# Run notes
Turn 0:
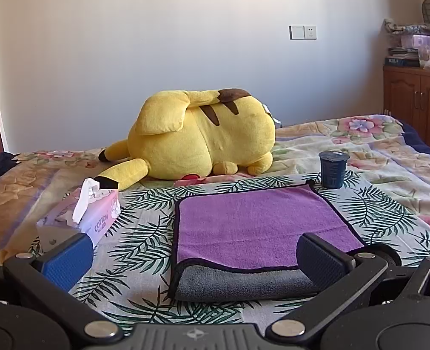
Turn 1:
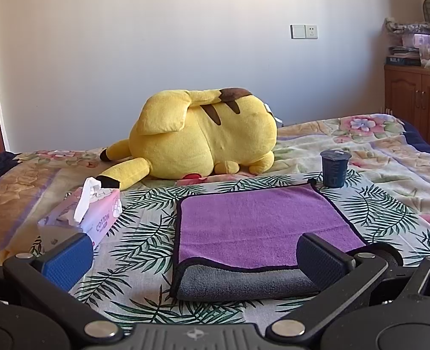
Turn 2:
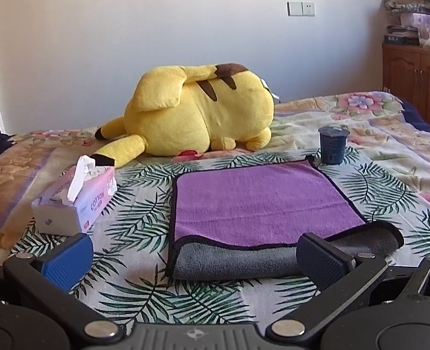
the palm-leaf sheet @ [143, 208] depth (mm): 522
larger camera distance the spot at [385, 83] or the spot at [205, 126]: spot at [385, 83]
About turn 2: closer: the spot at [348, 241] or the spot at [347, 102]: spot at [348, 241]
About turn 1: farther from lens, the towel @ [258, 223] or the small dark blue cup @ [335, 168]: small dark blue cup
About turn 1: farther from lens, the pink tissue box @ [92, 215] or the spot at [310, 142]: spot at [310, 142]
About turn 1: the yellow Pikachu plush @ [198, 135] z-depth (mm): 783
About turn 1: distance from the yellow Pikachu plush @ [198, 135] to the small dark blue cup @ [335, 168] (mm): 341
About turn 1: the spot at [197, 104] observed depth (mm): 803
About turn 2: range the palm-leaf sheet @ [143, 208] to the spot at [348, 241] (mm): 328
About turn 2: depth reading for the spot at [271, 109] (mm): 805
